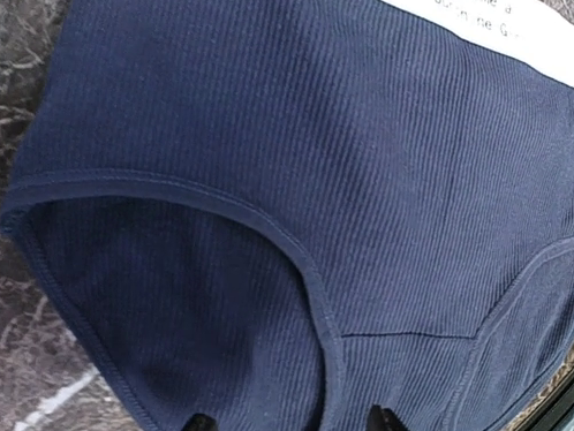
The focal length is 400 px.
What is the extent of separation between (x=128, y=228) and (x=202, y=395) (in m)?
0.062

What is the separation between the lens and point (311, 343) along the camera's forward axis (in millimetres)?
135

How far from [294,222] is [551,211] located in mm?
133

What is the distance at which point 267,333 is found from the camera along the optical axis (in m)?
0.130

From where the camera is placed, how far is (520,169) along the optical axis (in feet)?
0.494

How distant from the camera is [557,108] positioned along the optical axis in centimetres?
15.0

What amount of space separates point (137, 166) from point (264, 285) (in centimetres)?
5.4

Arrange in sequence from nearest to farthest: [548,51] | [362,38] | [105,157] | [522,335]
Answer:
[105,157] < [362,38] < [548,51] < [522,335]

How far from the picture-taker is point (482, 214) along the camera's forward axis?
0.147m

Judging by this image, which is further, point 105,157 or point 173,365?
point 173,365

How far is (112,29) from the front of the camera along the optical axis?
0.323 feet

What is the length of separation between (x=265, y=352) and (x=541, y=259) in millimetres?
138

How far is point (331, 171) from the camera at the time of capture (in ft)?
0.413

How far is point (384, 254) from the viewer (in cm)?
13.7

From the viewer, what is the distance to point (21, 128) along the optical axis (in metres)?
0.102

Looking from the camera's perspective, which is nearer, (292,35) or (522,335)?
(292,35)

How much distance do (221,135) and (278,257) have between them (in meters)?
0.042

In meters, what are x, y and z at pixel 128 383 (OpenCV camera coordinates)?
(-0.054, 0.057, 0.119)

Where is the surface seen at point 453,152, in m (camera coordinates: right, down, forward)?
(0.062, -0.024, 0.138)

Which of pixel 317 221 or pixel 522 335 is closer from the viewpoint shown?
pixel 317 221

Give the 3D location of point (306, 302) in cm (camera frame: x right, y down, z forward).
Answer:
(0.6, 2.9, 13.2)

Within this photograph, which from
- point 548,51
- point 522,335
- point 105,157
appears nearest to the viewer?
point 105,157

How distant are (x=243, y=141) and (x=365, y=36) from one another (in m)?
0.055
